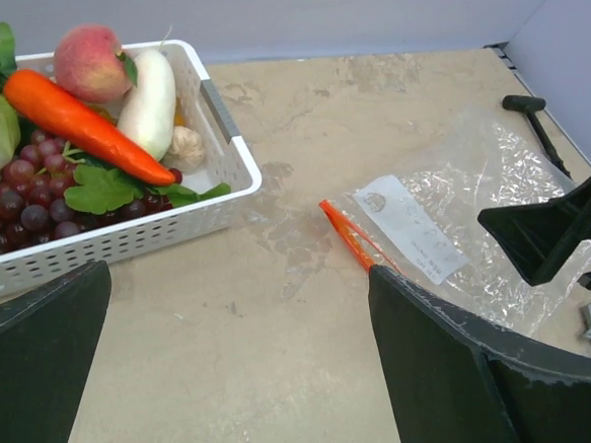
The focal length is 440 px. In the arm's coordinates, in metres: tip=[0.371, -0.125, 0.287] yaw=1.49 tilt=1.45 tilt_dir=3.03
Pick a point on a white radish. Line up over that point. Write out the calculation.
White radish: at (147, 114)
Going straight down, the gripper lands at: (179, 412)
Gap right in the image ≈ -0.063 m
Gap up in the image ≈ 0.251 m
Image right, in the arm's axes = (cos(yaw), sin(yaw)) = (cos(1.49), sin(1.49)) = (0.081, 0.997)
Image up, in the arm's axes = (-sin(yaw), cos(yaw)) = (-0.997, 0.081)
Move = gap right × image right + gap up × image up = -0.063 × (0.081, 0.997) + 0.251 × (-0.997, 0.081) = (-0.255, -0.042) m
New position = tip + move = (0.371, -0.125) + (-0.255, -0.042) = (0.116, -0.167) m
Length of the move = √((-0.255)² + (-0.042)²) = 0.258 m
Lined up before moving (within 0.02 m)? 0.258 ≥ 0.02, so no
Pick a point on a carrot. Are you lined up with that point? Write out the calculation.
Carrot: at (43, 102)
Going straight down, the gripper lands at: (179, 412)
Gap right in the image ≈ -0.152 m
Gap up in the image ≈ 0.230 m
Image right, in the arm's axes = (cos(yaw), sin(yaw)) = (cos(1.49), sin(1.49)) = (0.081, 0.997)
Image up, in the arm's axes = (-sin(yaw), cos(yaw)) = (-0.997, 0.081)
Move = gap right × image right + gap up × image up = -0.152 × (0.081, 0.997) + 0.230 × (-0.997, 0.081) = (-0.242, -0.133) m
New position = tip + move = (0.371, -0.125) + (-0.242, -0.133) = (0.129, -0.258) m
Length of the move = √((-0.242)² + (-0.133)²) = 0.276 m
Lined up (within 0.02 m)? 0.276 ≥ 0.02, so no
